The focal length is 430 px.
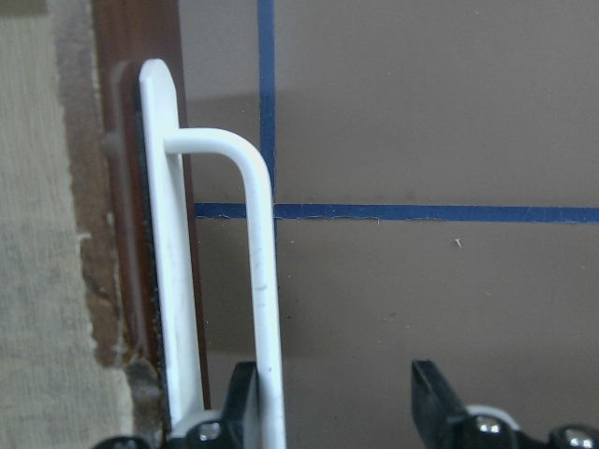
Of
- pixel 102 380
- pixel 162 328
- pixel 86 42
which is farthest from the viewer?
pixel 102 380

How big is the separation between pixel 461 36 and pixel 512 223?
119mm

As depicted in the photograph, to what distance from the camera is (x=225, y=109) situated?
0.279 m

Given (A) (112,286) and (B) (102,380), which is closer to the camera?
(A) (112,286)

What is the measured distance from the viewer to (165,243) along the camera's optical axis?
12.5cm

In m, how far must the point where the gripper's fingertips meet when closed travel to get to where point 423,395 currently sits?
0.035

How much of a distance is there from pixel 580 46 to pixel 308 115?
167 millimetres

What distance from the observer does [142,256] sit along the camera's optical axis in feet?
0.385

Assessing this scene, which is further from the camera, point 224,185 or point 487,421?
point 224,185

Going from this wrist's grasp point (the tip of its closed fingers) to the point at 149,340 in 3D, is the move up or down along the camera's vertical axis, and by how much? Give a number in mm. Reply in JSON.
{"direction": "up", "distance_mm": 26}

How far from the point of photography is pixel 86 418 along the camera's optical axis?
18.3 centimetres

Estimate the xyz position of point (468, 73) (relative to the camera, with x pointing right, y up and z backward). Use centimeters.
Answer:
(10.2, 9.3, -26.5)

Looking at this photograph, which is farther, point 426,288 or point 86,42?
point 426,288

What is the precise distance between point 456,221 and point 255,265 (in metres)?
0.181

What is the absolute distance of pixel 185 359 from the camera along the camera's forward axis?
0.447ft

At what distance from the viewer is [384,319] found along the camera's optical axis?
0.288 metres

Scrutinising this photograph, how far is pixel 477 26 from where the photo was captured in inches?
10.27

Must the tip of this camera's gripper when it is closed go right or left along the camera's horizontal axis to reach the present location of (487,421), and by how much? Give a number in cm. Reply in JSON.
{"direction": "right", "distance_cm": 3.5}

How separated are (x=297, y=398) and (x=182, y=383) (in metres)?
0.184

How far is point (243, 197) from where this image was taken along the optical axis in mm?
285

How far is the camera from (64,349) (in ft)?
0.587

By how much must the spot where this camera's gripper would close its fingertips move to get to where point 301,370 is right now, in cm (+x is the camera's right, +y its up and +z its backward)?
(-1.2, -4.1, -13.6)

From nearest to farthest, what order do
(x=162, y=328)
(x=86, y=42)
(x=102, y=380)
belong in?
(x=86, y=42) → (x=162, y=328) → (x=102, y=380)

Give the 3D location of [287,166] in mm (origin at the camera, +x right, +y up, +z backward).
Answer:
(-8, 38, -281)

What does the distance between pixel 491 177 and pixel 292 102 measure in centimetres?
13.3

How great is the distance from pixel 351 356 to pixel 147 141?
21.9 cm

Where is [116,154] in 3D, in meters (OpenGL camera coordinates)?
(-0.045, 0.017, -0.106)
